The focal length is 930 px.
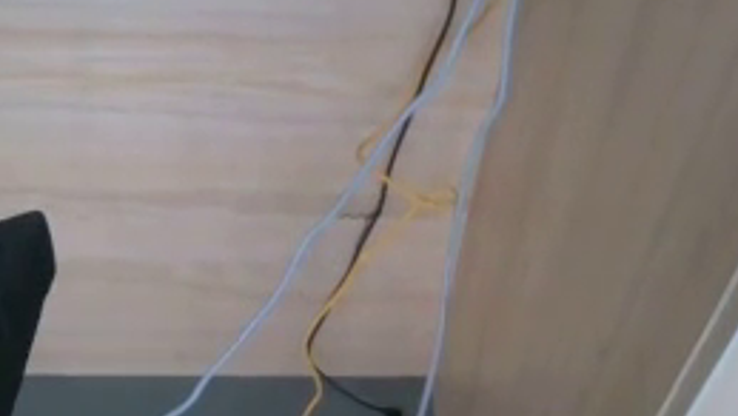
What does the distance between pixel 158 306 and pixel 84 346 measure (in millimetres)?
128

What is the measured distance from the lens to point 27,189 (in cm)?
105.5

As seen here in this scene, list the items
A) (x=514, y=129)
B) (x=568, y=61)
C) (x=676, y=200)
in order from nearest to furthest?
(x=676, y=200), (x=568, y=61), (x=514, y=129)

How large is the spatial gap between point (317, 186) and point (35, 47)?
32.1cm

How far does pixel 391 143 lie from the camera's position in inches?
40.03

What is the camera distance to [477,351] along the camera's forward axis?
1028 millimetres

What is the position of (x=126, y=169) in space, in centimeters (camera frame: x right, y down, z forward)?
(-25.9, -3.8, 103.9)

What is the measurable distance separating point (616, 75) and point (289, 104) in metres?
0.41

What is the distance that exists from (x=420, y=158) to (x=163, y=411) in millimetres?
481

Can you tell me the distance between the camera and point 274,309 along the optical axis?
3.886ft

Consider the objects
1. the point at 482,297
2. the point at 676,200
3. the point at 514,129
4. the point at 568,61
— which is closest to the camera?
the point at 676,200

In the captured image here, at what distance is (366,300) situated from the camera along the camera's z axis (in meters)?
1.17

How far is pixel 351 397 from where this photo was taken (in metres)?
1.24

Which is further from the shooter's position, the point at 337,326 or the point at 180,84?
the point at 337,326

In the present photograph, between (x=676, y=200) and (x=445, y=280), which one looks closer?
(x=676, y=200)

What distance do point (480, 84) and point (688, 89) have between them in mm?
412

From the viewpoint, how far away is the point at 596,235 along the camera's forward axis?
0.70 metres

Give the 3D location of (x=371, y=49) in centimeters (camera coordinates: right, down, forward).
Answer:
(0.3, -15.0, 95.4)

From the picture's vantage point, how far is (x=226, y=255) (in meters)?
1.13

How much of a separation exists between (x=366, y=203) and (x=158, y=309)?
308 millimetres

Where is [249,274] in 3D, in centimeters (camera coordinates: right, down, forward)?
(-14.2, 8.3, 115.1)

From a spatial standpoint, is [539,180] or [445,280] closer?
[539,180]

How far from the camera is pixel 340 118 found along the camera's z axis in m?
1.01
